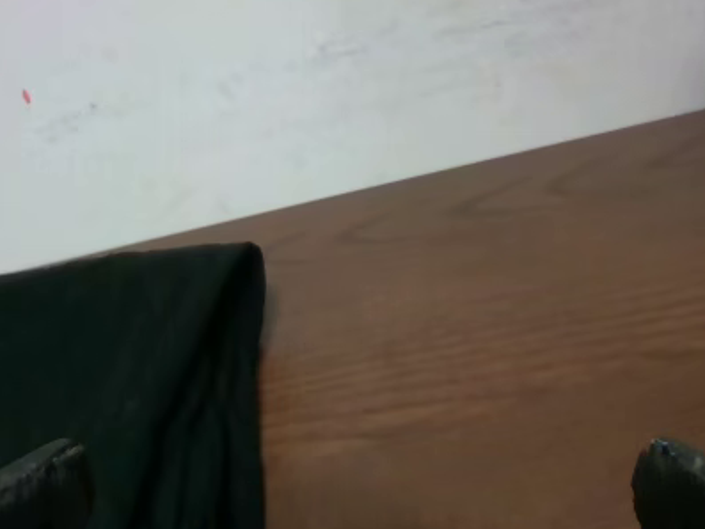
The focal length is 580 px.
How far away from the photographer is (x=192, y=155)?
1.834ft

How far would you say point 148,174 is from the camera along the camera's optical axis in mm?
560

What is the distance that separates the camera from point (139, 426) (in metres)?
0.27

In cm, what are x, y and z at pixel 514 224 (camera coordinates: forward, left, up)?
(49.3, -13.9, 3.4)

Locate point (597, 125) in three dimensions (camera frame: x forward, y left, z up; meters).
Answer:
(0.608, -0.263, 0.149)

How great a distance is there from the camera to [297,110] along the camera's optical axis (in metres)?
0.56

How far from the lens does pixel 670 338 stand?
34.1 centimetres

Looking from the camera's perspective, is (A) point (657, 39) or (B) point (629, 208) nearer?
(B) point (629, 208)

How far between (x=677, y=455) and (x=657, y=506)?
0.034 ft

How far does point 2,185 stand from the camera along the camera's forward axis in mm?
545

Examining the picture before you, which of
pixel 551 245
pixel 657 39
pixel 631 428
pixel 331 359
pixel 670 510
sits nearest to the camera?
pixel 670 510

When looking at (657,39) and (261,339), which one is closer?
(261,339)

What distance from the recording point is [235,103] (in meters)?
0.55

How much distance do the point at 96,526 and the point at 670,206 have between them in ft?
1.52

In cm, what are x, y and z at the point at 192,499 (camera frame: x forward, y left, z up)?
(27.1, 7.5, -11.0)

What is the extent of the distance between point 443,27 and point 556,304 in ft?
0.98

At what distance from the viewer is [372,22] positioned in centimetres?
53.1

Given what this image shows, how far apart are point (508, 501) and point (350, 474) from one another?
0.08 meters

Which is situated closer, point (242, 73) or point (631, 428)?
point (631, 428)

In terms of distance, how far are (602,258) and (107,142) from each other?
445 mm

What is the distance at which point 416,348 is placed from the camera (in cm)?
37.5

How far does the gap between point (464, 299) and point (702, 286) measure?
0.16 metres

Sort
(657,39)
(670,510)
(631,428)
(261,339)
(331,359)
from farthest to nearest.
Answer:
1. (657,39)
2. (261,339)
3. (331,359)
4. (631,428)
5. (670,510)
